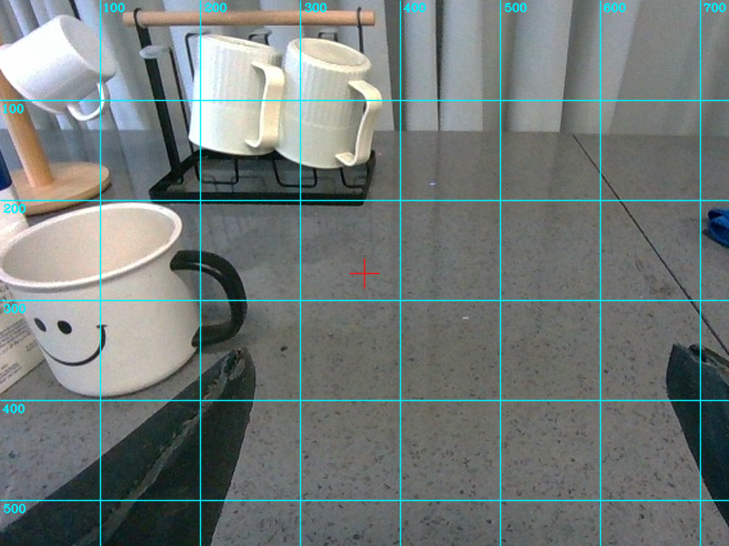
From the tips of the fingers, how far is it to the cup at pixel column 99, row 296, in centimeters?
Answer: 21.4 cm
